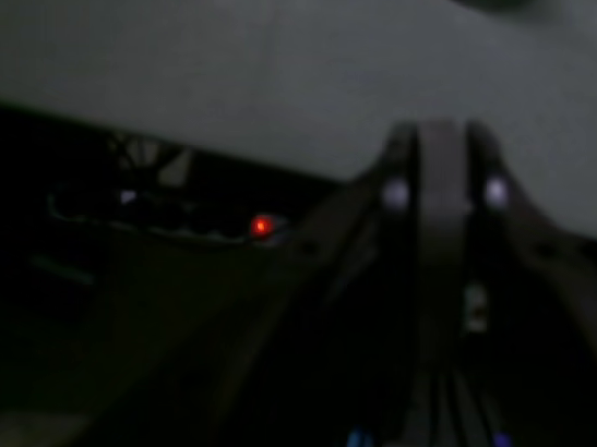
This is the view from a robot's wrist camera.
Of the two, the spot at (81, 370) and the spot at (335, 241), which is closest to the camera?
Options: the spot at (335, 241) | the spot at (81, 370)
Answer: the spot at (335, 241)
If you measured straight from the spot at (306, 39) to the spot at (305, 14) with a ruler, what would you get?
Answer: 0.3 inches
As seen in the photo, which lies farther from the camera: the spot at (64, 402) or the spot at (175, 3)?
Options: the spot at (64, 402) | the spot at (175, 3)
Answer: the spot at (64, 402)
does the spot at (216, 72) exceed 3.4 inches in distance from the camera
Options: No | Yes
Answer: Yes
Depth of the spot at (306, 39) from the viewer?
Options: 3.8 inches | 7.2 inches
Answer: 7.2 inches
Is the spot at (305, 14) less than 20 inches from the camera?
Options: No | Yes
Answer: Yes
